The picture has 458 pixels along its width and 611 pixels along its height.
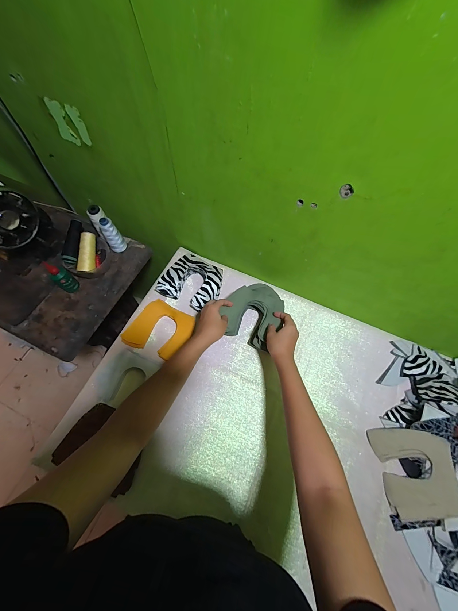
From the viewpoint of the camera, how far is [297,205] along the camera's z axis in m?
0.430

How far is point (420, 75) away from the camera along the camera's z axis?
0.785ft

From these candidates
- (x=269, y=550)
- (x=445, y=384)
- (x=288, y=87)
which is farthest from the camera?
(x=445, y=384)

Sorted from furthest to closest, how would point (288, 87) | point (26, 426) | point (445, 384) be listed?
point (26, 426), point (445, 384), point (288, 87)

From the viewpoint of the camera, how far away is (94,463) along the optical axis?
0.943ft

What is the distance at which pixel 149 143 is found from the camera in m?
0.467

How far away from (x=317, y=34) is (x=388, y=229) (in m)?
0.277

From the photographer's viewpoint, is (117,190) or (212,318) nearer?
(212,318)

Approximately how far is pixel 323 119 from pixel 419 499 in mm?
702

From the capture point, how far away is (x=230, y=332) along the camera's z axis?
0.564m

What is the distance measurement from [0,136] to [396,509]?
143.4cm

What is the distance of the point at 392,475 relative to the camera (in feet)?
1.633

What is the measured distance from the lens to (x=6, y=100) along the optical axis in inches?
20.07

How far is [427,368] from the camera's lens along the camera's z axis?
0.576m

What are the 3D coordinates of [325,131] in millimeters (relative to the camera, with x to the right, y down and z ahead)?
(129, -234, 316)

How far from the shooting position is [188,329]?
603mm

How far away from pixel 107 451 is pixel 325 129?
51.5 cm

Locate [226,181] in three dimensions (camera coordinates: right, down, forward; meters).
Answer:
(-0.005, -0.241, 0.459)

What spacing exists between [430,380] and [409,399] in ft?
0.223

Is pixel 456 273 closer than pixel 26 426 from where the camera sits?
Yes

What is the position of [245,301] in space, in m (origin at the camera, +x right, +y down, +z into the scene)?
(0.042, -0.010, 0.586)

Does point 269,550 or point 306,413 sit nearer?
point 306,413

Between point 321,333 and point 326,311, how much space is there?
6.8cm
